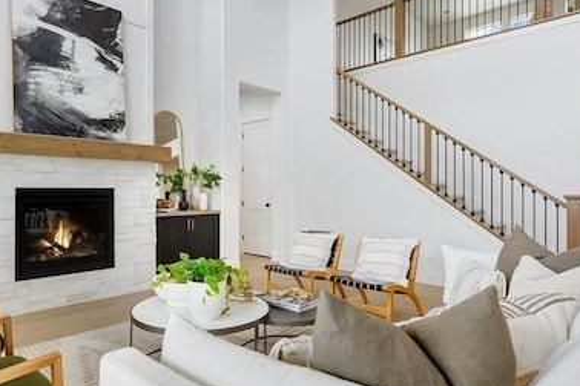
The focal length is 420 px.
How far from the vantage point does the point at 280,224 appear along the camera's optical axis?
21.6 ft

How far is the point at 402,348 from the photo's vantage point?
2.84 feet

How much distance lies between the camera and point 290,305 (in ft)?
8.57

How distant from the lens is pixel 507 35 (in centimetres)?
557

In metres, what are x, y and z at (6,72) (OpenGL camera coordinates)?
(-2.63, 1.11, -3.68)

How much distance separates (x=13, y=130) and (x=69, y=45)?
1034mm

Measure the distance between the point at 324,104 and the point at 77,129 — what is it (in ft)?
11.5

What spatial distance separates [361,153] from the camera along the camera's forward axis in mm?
5866

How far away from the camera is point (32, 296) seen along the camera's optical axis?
3695 millimetres

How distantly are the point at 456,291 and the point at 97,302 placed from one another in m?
3.31

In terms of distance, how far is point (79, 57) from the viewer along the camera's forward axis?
161 inches

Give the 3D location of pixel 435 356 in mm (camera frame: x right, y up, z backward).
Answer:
(298, -342, -909)

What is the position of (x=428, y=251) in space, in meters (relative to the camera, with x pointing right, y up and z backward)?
(1.66, -0.72, -5.28)

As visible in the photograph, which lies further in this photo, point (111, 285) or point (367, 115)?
point (367, 115)

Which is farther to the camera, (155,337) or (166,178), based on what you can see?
(166,178)

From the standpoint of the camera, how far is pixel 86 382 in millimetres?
2322

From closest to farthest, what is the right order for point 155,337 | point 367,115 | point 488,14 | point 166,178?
1. point 155,337
2. point 166,178
3. point 367,115
4. point 488,14

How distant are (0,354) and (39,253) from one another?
83.6 inches

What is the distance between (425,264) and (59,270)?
4.13 metres

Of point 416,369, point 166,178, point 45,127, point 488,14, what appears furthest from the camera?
point 488,14

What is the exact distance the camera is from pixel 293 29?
661 cm

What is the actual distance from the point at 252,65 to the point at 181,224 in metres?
2.56
